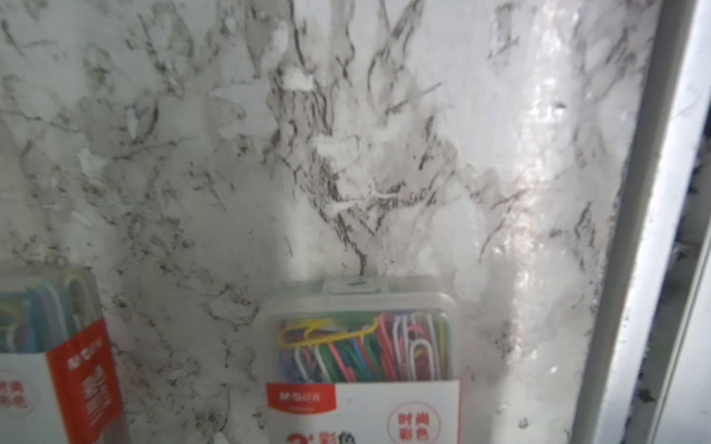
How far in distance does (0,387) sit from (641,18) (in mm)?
178

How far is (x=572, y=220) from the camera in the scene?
0.105 m

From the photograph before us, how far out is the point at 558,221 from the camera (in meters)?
0.105

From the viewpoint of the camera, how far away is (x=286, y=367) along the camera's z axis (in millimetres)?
90

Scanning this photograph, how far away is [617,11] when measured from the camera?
3.77 inches

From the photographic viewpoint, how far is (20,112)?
0.105m

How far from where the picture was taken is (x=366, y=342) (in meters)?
0.090

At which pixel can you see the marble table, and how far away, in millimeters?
[323,96], 102 millimeters

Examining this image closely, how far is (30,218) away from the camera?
11.0 centimetres

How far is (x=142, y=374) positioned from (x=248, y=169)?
72 mm

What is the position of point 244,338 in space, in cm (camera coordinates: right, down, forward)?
(-3.4, 3.3, 11.5)

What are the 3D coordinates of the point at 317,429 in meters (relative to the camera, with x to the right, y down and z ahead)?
(-0.009, 0.048, 0.090)

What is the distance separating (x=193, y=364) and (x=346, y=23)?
0.100 m

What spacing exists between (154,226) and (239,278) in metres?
0.027

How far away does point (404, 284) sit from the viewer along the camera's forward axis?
10.2 cm
